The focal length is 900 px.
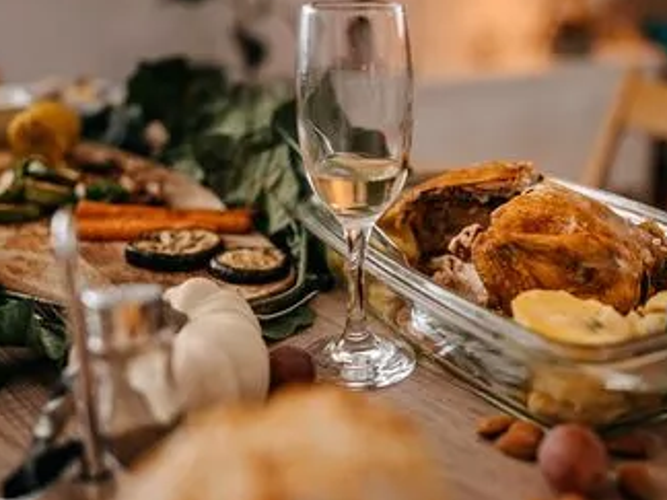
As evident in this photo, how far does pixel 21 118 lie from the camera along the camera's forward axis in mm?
1218

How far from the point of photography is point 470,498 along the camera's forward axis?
0.50m

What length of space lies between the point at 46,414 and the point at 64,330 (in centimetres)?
23

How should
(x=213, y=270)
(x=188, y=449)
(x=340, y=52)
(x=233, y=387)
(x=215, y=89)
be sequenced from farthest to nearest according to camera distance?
(x=215, y=89), (x=213, y=270), (x=340, y=52), (x=233, y=387), (x=188, y=449)

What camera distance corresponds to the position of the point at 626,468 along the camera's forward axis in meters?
0.50

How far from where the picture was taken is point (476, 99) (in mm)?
3524

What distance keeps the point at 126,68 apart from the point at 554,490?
3.23 meters

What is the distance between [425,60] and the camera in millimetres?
4145

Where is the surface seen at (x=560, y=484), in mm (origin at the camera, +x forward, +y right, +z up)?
(489, 125, -129)

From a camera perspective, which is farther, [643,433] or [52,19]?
[52,19]

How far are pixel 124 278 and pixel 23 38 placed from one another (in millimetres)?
2705

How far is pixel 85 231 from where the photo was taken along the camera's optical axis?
92 cm

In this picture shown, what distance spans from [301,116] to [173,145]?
62cm

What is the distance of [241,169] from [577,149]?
305cm

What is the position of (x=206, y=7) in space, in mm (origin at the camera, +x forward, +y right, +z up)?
(3515, -482, 933)

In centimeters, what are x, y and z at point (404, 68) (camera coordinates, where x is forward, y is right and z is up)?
(64, 5, 13)

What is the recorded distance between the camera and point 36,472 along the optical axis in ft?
1.54

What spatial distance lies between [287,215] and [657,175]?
312cm

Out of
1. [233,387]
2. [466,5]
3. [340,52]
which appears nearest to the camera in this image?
[233,387]

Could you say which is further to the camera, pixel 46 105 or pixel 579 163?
pixel 579 163

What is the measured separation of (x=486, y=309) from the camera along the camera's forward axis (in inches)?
23.0

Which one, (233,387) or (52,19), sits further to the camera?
(52,19)

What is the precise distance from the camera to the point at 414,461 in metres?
0.32
